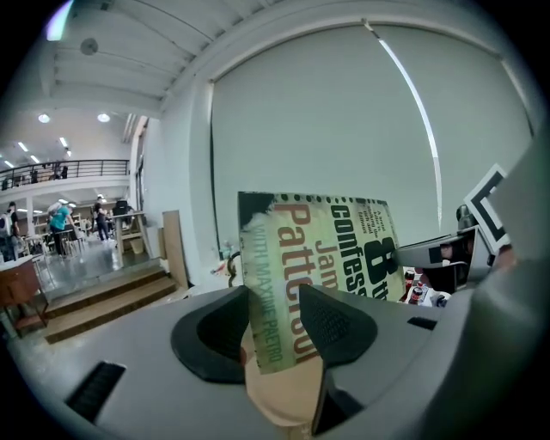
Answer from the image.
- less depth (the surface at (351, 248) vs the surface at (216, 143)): surface at (351, 248)
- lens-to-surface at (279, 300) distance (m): 0.099
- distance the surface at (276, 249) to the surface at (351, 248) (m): 0.083
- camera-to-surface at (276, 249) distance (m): 0.108
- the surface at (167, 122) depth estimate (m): 1.361
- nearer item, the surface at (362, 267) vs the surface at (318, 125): surface at (362, 267)
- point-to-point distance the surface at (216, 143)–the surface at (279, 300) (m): 1.507
